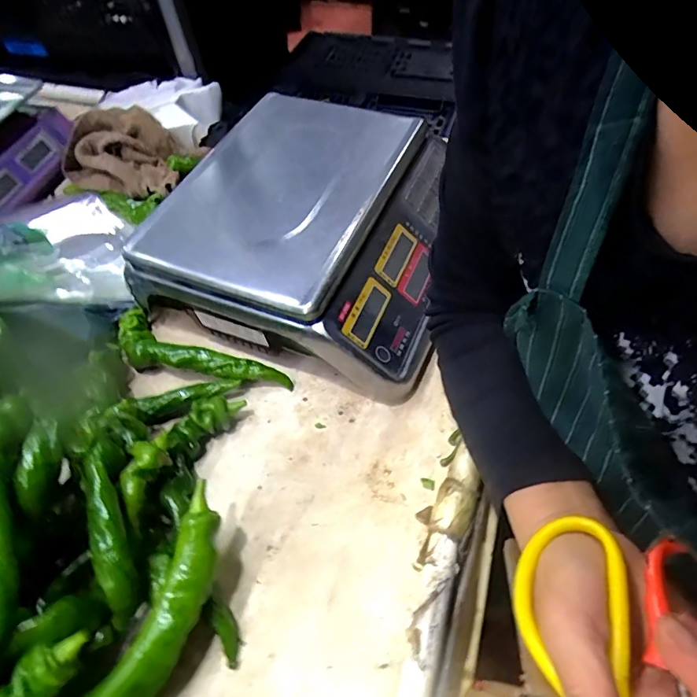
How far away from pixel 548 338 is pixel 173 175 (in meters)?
0.585

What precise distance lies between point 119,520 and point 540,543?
0.303m

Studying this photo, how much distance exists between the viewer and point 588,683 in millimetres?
178

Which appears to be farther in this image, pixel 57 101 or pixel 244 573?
pixel 57 101

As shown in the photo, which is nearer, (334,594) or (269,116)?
(334,594)

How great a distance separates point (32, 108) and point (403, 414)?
769 mm

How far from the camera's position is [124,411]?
1.389 feet

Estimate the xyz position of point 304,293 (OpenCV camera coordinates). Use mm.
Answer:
(-40, -50, 414)

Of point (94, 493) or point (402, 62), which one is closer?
point (94, 493)

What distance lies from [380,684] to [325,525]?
127 millimetres

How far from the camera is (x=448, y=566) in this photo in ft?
1.210

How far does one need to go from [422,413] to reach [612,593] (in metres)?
0.270

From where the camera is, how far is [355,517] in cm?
42.2

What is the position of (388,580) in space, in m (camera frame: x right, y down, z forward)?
(0.034, 0.199, 0.390)

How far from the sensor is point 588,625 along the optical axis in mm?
195

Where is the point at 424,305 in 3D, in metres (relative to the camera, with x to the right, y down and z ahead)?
(0.083, -0.047, 0.496)

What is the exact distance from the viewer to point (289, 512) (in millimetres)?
427

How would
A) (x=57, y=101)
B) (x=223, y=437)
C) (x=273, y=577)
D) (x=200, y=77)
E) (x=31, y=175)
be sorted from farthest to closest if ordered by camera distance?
(x=57, y=101) → (x=200, y=77) → (x=31, y=175) → (x=223, y=437) → (x=273, y=577)

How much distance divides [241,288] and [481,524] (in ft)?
1.002

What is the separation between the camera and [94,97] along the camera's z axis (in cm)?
88.8

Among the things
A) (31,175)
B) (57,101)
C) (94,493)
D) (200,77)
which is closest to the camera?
(94,493)

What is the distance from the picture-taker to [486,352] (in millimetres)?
336

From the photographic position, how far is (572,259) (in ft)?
0.660
